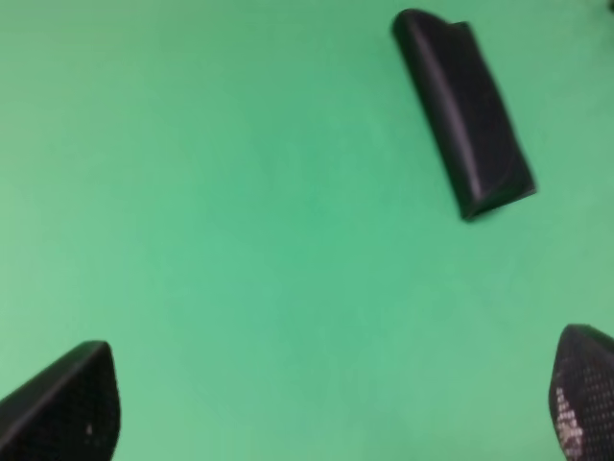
(1) Depth estimate for the spot at pixel (310, 134), please.
Solution: 19.4 inches
(2) How far away does the spot at pixel (468, 39) sit from the point where this was shot?
Solution: 20.1 inches
(3) Give me the depth of the spot at pixel (328, 358).
Solution: 17.6 inches
(4) How far away does the spot at pixel (50, 25) sit from the point where this was shot?
Solution: 19.7 inches
(5) Estimate the camera's range to the spot at pixel (430, 109).
Solution: 19.1 inches
